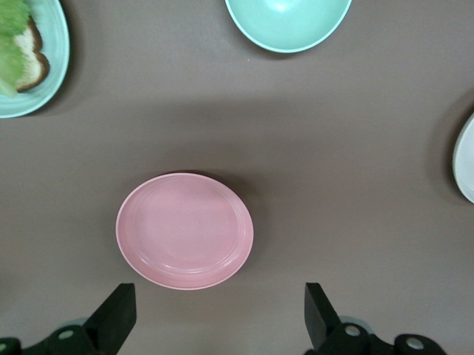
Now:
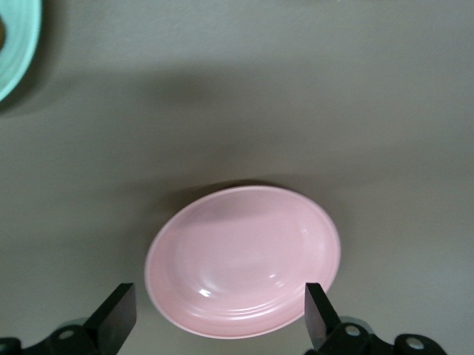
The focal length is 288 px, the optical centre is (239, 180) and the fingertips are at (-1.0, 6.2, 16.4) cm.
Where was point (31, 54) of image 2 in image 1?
[60, 81]
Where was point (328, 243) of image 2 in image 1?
[248, 231]
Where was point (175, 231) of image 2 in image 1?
[138, 200]
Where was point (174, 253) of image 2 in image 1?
[137, 217]
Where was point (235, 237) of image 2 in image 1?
[182, 212]
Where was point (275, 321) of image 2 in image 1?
[206, 281]
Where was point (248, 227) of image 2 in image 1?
[191, 206]
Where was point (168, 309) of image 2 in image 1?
[130, 258]
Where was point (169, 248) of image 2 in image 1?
[133, 212]
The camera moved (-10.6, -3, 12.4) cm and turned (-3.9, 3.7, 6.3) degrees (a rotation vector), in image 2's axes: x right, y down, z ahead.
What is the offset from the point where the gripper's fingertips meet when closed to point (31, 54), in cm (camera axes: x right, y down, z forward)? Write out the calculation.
Same point in image 1: (60, 81)
Lens distortion: small
With the camera's turn undone = (60, 81) rotated by (3.9, -3.7, -6.3) degrees = (16, 76)
Shift in y = 76 − 54 = 22 px
Pixels from centre = 76 − 180 = -104 px
Depth = (focal length × move down − pixels from centre × move ahead) / shift = (288 × (-3) − (-104) × 12.4) / 22 = (-864 − (-1289.6)) / 22 = 425.6 / 22 = 19.3 cm
Right of the camera ≈ -14.1 cm
Down from the camera ≈ -8.6 cm
Offset = (right, down, depth) − fingertips = (-14.1, -8.6, 19.3) − (-1.0, 6.2, 16.4) = (-13.1, -14.8, 2.9) cm
Between the fingers? no
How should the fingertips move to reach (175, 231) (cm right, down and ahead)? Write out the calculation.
Same point in image 1: (138, 200)
Lens distortion: small
With the camera's turn undone = (138, 200) rotated by (3.9, -3.7, -6.3) degrees = (119, 193)
Shift in x = 119 − 175 = -56 px
Pixels from centre = 119 − 239 = -120 px
Depth = (focal length × move right − pixels from centre × move ahead) / shift = (288 × (-10.6) − (-120) × 12.4) / (-56) = (-3052.8 − (-1488)) / (-56) = -1564.8 / (-56) = 27.9 cm
Right of the camera = (x − centre x) × depth / focal length = (175 − 239) × 27.9 / 288 = -6.2 cm
Down from the camera = (y − centre y) × depth / focal length = (231 − 180) × 27.9 / 288 = 4.9 cm
Offset = (right, down, depth) − fingertips = (-6.2, 4.9, 27.9) − (-1.0, 6.2, 16.4) = (-5.2, -1.3, 11.5) cm
Between the fingers? no
